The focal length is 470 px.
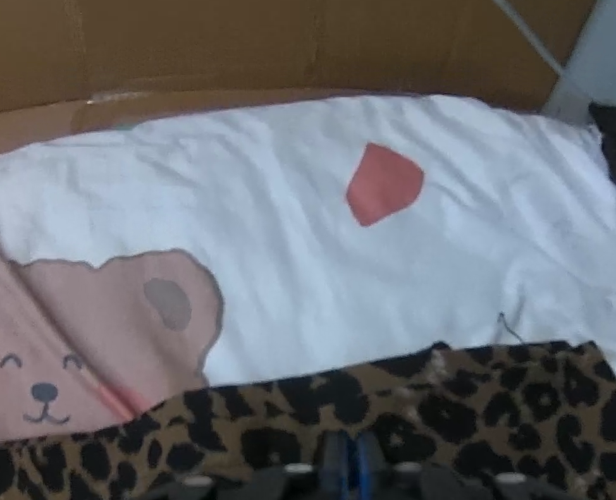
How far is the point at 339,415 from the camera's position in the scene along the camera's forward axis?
0.174 meters

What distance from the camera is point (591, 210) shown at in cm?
31.1

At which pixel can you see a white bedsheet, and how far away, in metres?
[288,244], 0.274 metres

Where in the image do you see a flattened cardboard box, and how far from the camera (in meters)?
(224,4), 0.346 meters

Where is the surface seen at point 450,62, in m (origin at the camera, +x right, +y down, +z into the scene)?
(0.124, -0.176, 0.389)

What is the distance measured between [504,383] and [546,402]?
30 millimetres

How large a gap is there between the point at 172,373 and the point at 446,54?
0.345 m

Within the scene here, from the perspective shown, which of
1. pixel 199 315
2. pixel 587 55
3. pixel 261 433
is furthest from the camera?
pixel 587 55

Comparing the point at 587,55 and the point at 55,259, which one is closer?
the point at 55,259

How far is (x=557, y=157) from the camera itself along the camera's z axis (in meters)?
0.344

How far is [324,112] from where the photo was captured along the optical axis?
356 mm

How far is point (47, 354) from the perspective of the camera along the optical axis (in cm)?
21.4

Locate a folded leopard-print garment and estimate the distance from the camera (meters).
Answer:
(509, 415), 0.183 meters

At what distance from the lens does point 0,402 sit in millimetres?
196

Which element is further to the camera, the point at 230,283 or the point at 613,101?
the point at 613,101

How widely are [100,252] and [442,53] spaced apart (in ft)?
1.053

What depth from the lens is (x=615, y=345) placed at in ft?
0.795

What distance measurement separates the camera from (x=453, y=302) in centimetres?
25.8

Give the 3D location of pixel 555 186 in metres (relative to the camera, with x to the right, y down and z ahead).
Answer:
(0.187, -0.056, 0.321)

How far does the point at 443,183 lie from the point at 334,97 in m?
0.119
